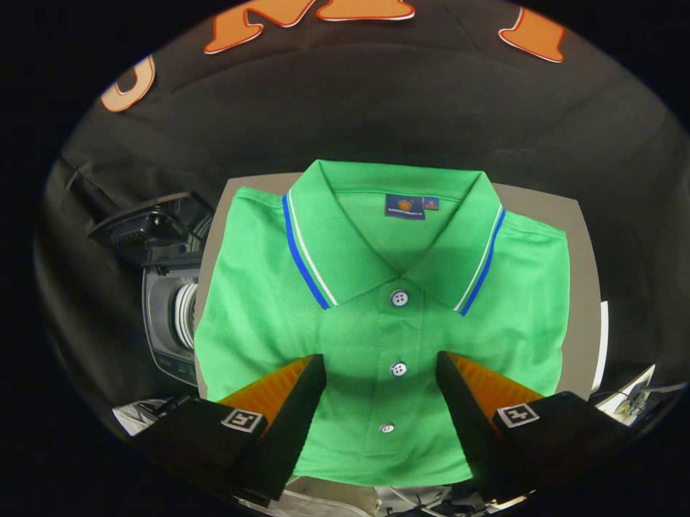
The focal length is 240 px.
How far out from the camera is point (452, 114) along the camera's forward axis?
41.7 centimetres

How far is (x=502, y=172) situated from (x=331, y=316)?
2.563 feet

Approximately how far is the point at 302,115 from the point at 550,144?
0.698 metres

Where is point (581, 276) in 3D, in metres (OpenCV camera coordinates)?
(0.219, 0.019, 0.134)

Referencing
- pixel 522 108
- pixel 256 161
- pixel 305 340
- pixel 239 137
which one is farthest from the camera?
pixel 256 161

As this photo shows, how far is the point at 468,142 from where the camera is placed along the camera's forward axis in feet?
1.652

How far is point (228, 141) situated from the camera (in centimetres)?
53.4

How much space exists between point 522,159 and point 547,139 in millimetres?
129

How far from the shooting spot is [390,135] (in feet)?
1.722

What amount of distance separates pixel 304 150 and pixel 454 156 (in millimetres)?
434

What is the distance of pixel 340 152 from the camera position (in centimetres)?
60.9

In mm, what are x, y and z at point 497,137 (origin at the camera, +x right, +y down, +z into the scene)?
(396, -387, 455)

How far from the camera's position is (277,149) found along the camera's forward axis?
59.0 cm

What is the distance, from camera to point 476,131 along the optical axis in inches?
17.96

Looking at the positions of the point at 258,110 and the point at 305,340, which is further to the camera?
the point at 258,110

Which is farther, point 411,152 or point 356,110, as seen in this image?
point 411,152

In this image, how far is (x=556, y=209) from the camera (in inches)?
6.32

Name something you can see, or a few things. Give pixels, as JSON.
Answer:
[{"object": "table", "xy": [582, 236]}, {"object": "washing machine", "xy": [161, 287]}, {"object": "green polo shirt", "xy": [381, 315]}]
